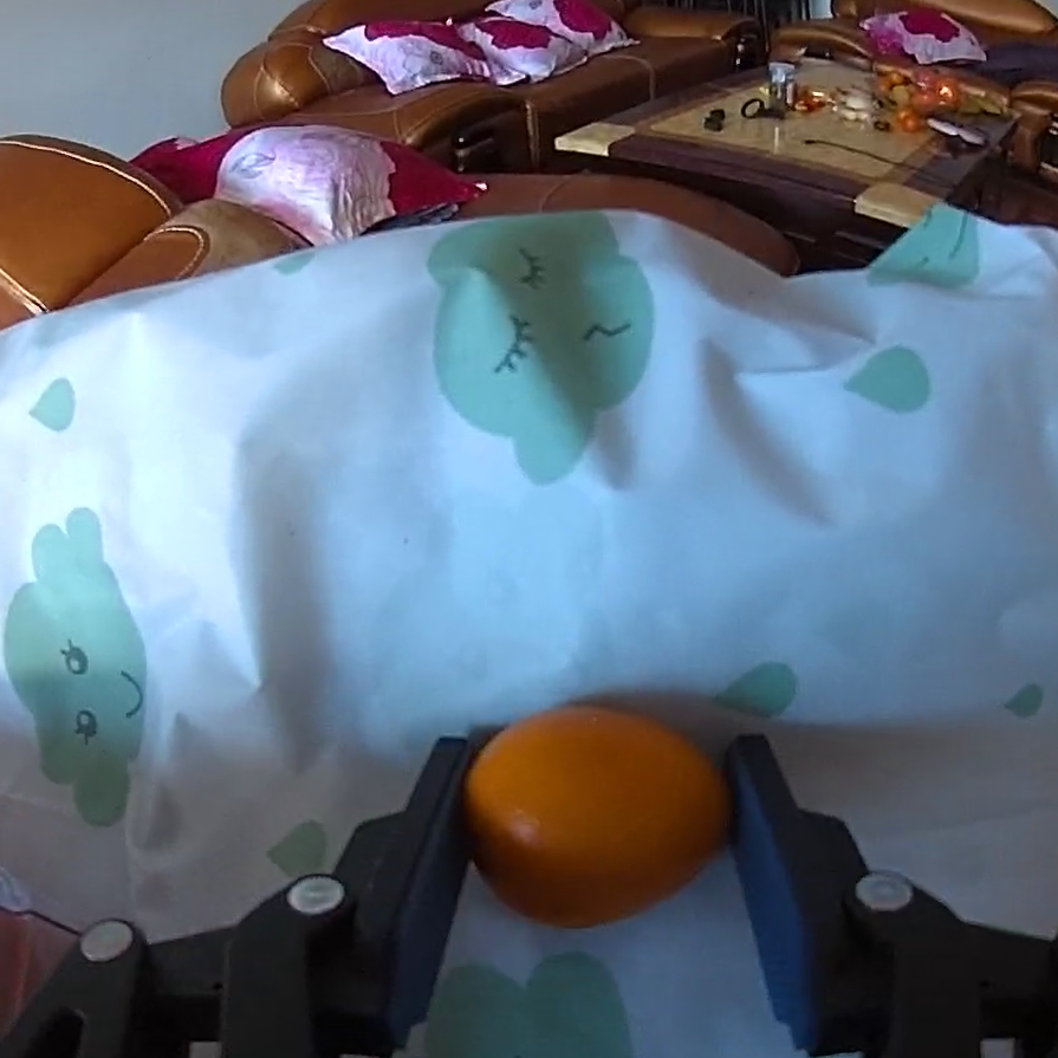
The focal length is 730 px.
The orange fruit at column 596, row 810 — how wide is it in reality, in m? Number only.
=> 0.038
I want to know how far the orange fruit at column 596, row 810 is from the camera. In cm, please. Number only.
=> 9.5
